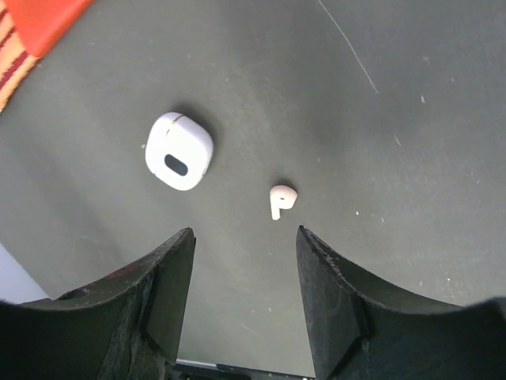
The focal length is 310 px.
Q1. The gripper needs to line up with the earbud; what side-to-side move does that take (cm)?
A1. right 2.4

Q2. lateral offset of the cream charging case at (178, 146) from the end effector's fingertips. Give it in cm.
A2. left 4.5

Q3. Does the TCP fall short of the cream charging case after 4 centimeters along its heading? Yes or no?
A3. Yes

